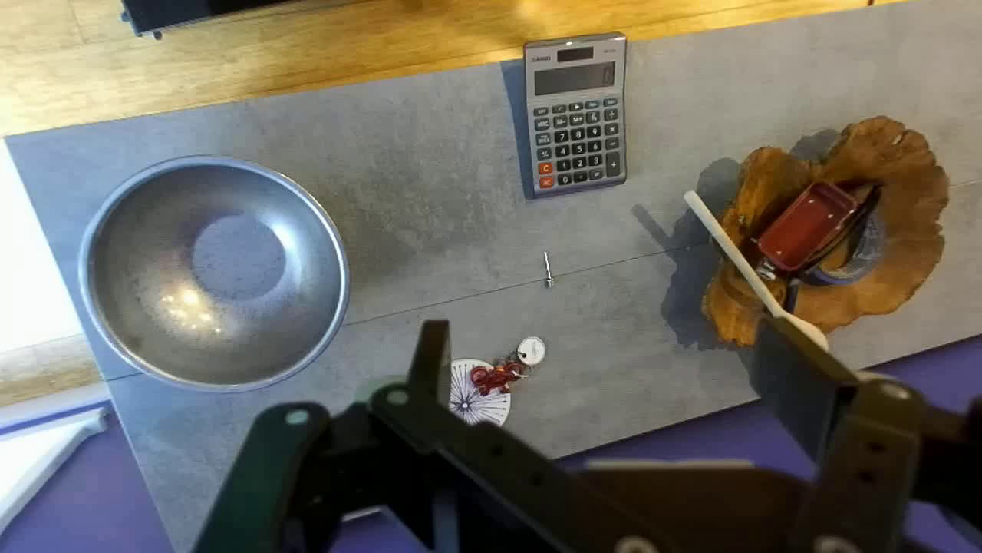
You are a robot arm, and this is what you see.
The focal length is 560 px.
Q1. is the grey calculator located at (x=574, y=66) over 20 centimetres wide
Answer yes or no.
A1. No.

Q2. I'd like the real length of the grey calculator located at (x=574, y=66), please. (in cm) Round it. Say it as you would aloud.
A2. Fourteen centimetres.

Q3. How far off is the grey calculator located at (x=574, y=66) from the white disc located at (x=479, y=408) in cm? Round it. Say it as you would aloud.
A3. Thirty-seven centimetres.

